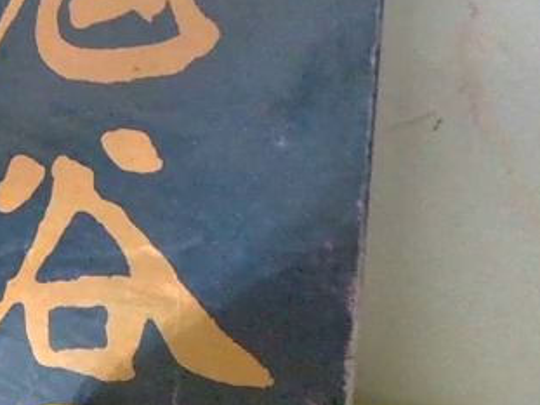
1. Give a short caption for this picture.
Golden brush-style characters on dark blue
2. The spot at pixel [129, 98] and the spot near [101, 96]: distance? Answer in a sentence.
The real-world distance between the spot at pixel [129, 98] and the spot near [101, 96] is approximately 0.4 centimeters.
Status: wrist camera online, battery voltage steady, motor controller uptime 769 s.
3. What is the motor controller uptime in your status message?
769 s
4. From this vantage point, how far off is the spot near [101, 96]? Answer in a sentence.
The image puts the spot near [101, 96] at a depth of 8.6 centimeters.
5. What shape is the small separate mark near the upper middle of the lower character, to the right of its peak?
A rounded, slanted oval
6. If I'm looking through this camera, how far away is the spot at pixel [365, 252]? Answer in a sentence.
The spot at pixel [365, 252] sits 8.6 centimeters from the camera.
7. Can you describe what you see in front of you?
I see part of a dark blue-grey surface bearing large yellow-orange East Asian characters in a brush style, with a plain, pale greenish-beige surface to its right.
